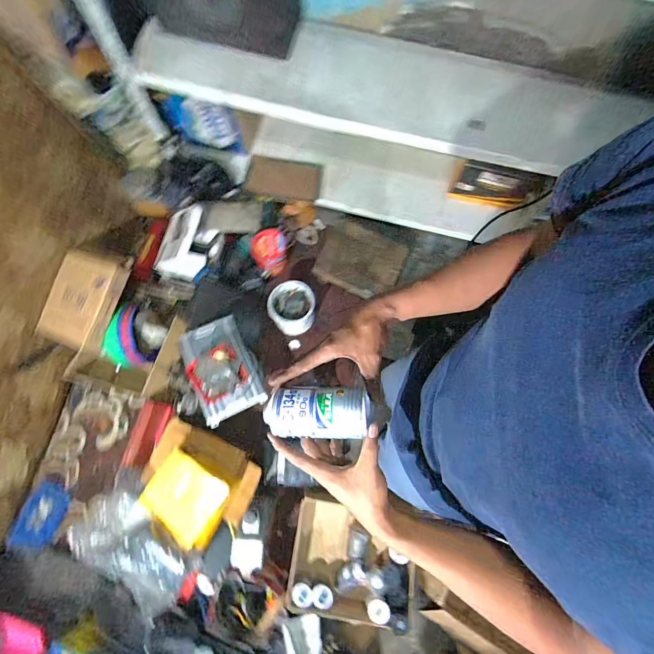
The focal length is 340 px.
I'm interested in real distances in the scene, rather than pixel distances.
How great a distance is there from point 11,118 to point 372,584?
6.389 feet

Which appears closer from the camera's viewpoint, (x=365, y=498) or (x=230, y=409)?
(x=365, y=498)

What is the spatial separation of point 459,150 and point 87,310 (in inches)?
55.20

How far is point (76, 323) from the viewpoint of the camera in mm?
1207

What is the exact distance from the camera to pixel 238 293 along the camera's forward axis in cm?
148.4

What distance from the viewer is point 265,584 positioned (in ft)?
3.510

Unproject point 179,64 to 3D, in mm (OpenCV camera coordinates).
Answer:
(-512, -913, 1193)

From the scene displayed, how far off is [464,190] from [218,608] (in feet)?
5.847

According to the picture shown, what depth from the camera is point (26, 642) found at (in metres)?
1.032

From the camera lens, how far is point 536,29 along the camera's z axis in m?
1.155

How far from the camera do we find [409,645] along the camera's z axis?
1.220m

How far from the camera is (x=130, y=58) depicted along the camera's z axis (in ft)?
3.553

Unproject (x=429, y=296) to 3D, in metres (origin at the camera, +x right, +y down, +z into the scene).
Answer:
(0.136, -0.040, 0.453)

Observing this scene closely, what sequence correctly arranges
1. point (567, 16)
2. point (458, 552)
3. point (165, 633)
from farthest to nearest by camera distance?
point (567, 16)
point (165, 633)
point (458, 552)

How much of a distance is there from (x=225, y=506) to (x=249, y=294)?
82.4 cm

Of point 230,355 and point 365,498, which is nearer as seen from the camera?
point 365,498

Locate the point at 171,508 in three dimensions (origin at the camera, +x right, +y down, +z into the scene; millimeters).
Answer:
(-492, 574, 1085)

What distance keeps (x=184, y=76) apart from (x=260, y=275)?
0.755 metres

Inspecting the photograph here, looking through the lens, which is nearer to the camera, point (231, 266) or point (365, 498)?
point (365, 498)

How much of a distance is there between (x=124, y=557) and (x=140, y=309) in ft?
2.730

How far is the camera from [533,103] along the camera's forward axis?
42.36 inches

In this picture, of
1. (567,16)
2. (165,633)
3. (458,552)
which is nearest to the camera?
(458,552)

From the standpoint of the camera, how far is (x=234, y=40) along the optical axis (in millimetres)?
1287
